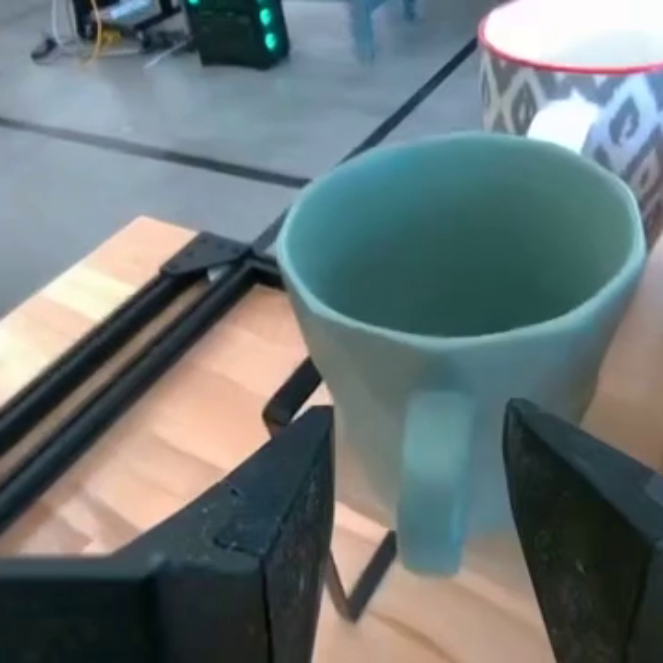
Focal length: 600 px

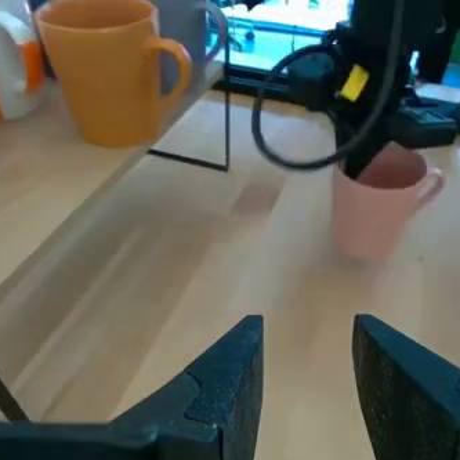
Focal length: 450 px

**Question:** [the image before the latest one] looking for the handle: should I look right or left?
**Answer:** right

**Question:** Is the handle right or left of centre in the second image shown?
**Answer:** left

